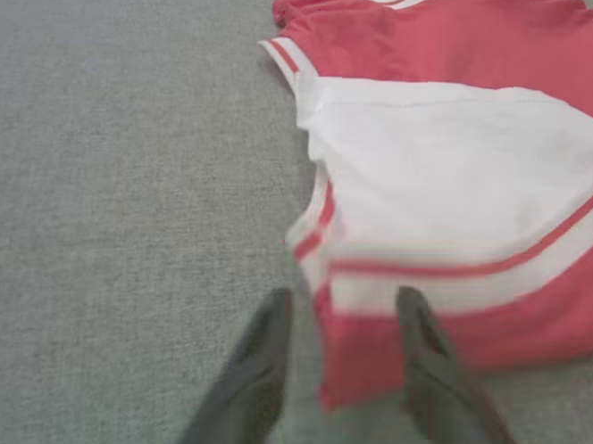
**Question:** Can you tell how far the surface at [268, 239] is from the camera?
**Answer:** 152 mm

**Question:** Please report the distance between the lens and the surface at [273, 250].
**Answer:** 150 mm

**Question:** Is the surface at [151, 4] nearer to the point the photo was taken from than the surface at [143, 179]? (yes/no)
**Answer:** No

